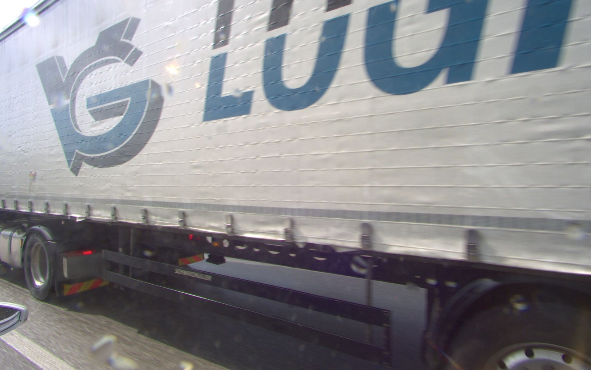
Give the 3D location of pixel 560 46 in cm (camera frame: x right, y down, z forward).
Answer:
(115, -60, 131)

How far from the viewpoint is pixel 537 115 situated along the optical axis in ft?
4.55

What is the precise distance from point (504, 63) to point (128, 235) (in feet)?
16.2

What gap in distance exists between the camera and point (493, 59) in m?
1.46

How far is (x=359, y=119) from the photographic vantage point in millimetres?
1837

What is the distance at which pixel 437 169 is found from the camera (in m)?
1.51

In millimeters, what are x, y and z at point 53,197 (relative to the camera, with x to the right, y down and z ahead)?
(-3219, 87, 4017)

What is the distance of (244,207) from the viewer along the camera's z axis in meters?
2.16

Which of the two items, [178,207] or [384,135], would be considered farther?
[178,207]

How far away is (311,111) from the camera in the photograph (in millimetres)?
2001

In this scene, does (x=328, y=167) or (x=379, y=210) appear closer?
(x=379, y=210)

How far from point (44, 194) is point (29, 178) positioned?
20.9 inches

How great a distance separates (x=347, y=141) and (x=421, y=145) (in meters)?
0.46

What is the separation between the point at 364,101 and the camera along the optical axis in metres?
1.81

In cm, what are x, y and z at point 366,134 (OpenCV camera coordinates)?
(42, -32, 180)

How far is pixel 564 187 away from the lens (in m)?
1.33

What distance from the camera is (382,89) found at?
174 centimetres

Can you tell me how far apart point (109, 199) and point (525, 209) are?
3.61 metres

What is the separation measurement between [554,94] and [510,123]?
0.19 m

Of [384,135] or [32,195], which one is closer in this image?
[384,135]

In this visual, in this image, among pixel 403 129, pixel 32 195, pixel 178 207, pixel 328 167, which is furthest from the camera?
pixel 32 195

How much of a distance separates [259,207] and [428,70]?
1.30m

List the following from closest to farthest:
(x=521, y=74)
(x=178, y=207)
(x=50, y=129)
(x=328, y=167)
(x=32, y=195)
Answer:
(x=521, y=74), (x=328, y=167), (x=178, y=207), (x=50, y=129), (x=32, y=195)
